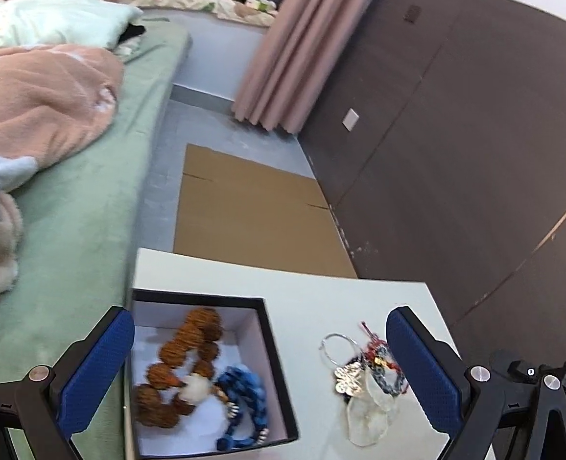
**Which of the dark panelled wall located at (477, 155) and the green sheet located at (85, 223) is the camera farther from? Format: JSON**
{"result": "dark panelled wall"}

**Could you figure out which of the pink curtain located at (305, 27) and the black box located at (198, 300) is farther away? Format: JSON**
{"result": "pink curtain"}

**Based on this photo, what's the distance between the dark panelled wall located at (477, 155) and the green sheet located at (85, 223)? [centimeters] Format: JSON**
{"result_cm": 94.9}

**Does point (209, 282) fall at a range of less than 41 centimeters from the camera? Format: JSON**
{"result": true}

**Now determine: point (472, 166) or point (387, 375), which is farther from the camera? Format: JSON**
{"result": "point (472, 166)"}

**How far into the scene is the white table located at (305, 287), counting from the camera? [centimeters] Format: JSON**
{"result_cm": 35.4}

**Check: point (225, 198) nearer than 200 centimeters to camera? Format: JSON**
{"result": true}

